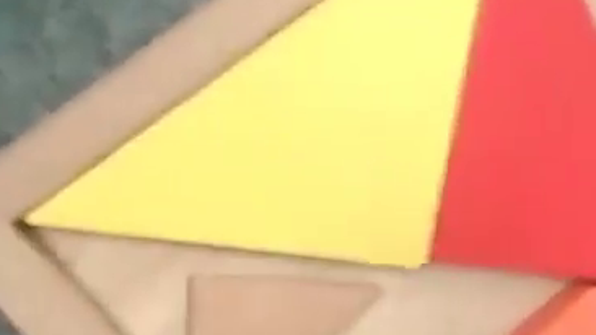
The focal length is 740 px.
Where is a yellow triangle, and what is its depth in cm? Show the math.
Location: (308, 150)
Edges: (260, 47), (419, 264)
Size in pixels = √((419 - 260)² + (264 - 47)²) = 269 px
True size ≈ 4.9 cm
Depth = focal length · true size / size in pixels = 740 · 4.9 / 269 = 13.5 cm
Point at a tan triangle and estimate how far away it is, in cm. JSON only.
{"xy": [243, 319], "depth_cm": 14.1}
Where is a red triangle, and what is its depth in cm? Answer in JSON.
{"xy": [562, 189], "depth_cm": 14.7}
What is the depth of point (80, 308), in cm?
12.8
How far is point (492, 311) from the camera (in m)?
0.155
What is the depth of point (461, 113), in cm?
13.7
